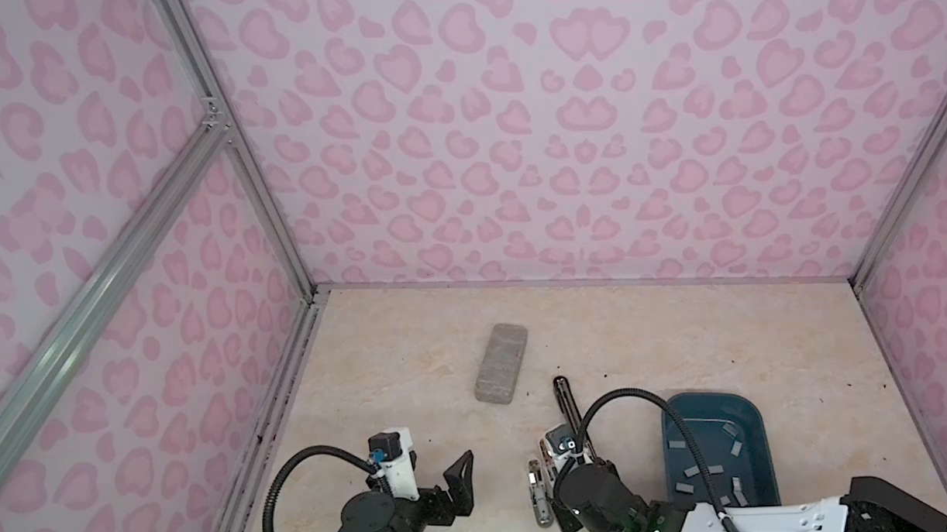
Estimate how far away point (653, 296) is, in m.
1.224
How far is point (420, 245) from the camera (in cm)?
119.6
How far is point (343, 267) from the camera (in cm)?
123.9
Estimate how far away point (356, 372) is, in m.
1.097
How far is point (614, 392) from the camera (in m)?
0.696
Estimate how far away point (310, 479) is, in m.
0.956
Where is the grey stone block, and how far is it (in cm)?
(499, 376), 104.6 cm
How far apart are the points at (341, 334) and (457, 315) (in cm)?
23.4
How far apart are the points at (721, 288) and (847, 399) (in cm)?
32.9
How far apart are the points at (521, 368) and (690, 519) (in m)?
0.531
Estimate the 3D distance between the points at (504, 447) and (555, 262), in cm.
43.4
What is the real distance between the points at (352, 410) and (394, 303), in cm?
26.7
